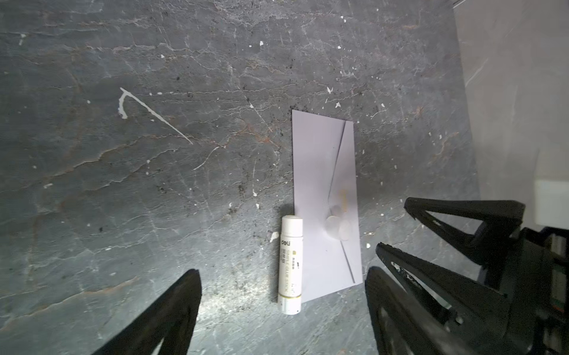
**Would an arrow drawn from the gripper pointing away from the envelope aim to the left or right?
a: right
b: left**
b

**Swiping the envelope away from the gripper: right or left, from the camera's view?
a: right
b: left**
a

